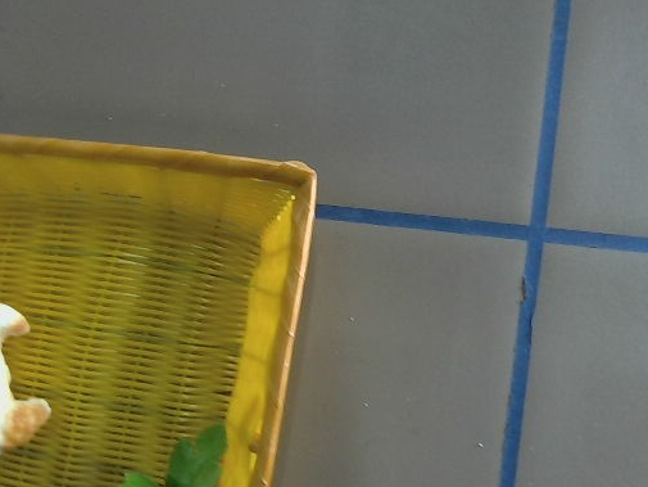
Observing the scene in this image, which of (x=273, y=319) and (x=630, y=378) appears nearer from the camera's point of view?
(x=273, y=319)

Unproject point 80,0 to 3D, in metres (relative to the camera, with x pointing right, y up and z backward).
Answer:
(-0.173, 0.173, -0.426)

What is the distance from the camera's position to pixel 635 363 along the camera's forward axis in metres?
0.379

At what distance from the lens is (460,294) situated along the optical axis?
15.40 inches

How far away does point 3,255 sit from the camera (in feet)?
1.343

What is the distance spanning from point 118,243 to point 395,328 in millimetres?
195

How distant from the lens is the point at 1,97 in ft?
1.401

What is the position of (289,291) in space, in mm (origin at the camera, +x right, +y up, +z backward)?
(-20, -27, -336)

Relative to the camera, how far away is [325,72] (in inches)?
16.05

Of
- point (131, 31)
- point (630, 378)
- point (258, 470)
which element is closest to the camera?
point (258, 470)

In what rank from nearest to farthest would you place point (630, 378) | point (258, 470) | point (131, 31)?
point (258, 470), point (630, 378), point (131, 31)

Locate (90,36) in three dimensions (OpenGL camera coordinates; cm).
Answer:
(-16.5, 14.6, -42.4)

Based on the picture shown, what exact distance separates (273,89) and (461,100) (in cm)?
12.7

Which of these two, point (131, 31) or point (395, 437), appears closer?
point (395, 437)

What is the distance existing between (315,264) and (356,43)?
15.3 centimetres

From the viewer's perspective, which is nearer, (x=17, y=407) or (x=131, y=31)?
(x=17, y=407)

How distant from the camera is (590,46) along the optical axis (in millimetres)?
393

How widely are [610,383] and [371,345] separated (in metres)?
0.156

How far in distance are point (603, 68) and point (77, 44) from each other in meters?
0.362

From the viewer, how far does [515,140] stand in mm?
394

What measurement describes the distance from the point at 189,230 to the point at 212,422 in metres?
0.128

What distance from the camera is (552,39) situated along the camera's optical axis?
1.297ft

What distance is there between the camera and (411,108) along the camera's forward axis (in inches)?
15.79
